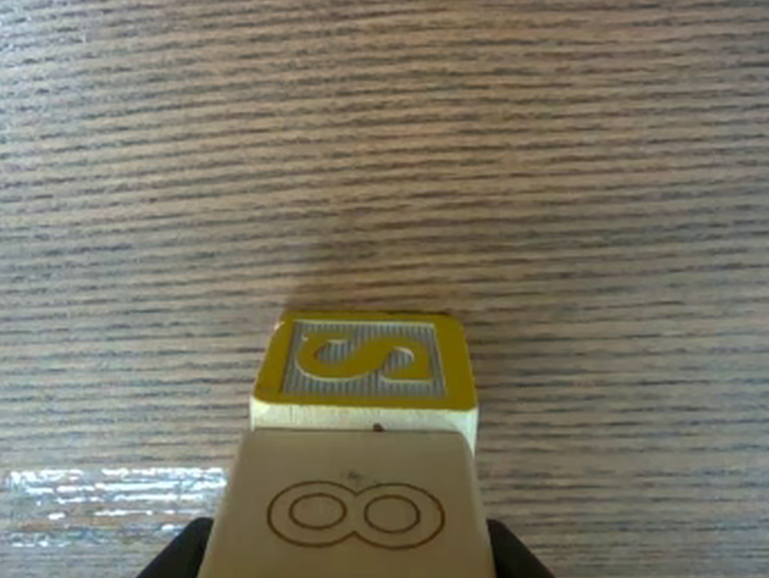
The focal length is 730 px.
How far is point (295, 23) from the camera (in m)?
0.105
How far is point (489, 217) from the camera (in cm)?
11.5
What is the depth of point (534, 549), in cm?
14.0
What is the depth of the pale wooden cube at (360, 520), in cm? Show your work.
Real span ~ 2.9 cm
Edge pixels: (218, 514), (485, 527)
Apparent span = sqrt((485 - 218)**2 + (527 - 514)**2) = 267 px
Distance from the camera = focal length * real span / apparent span = 730 * 2.9 / 267 = 7.9 cm
